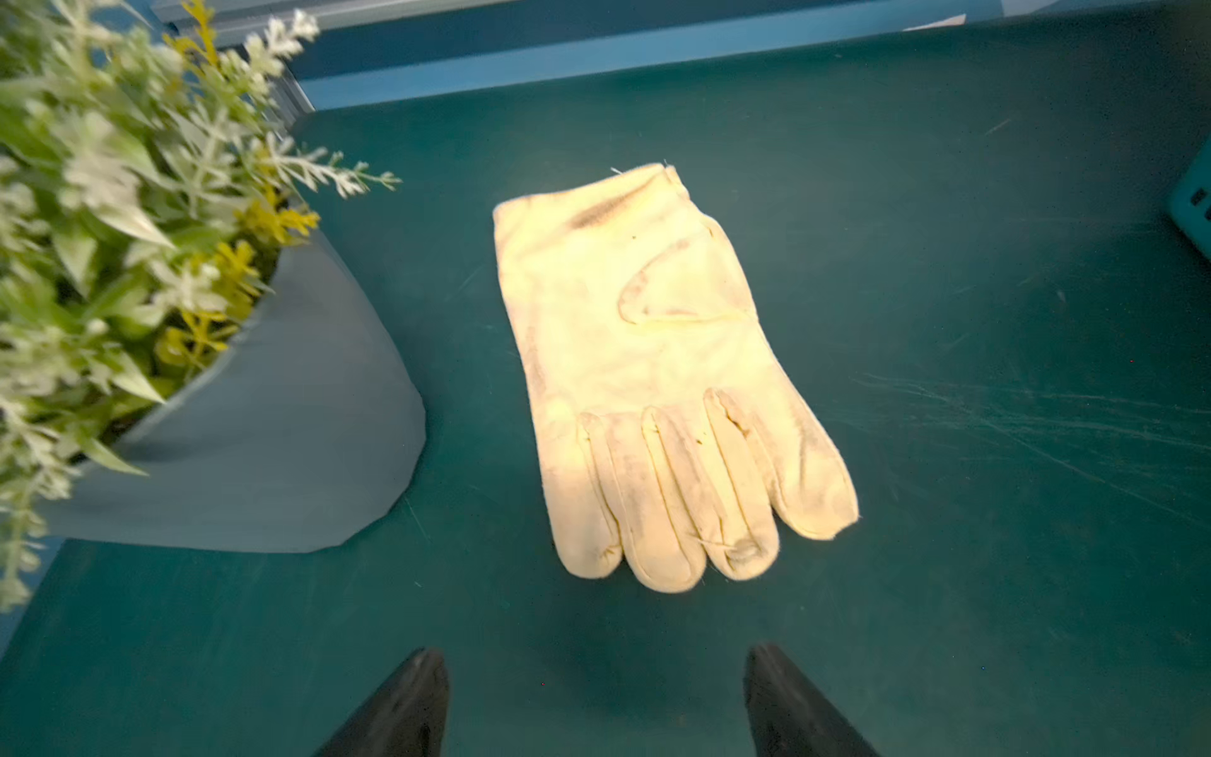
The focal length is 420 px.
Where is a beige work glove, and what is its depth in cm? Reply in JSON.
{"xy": [678, 432], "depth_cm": 20.1}
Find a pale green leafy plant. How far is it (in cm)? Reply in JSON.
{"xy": [153, 211], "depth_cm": 10.6}
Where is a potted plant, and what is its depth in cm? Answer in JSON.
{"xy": [187, 374], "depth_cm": 11.2}
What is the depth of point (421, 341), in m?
0.255
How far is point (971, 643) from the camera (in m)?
0.159
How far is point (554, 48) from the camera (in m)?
0.371
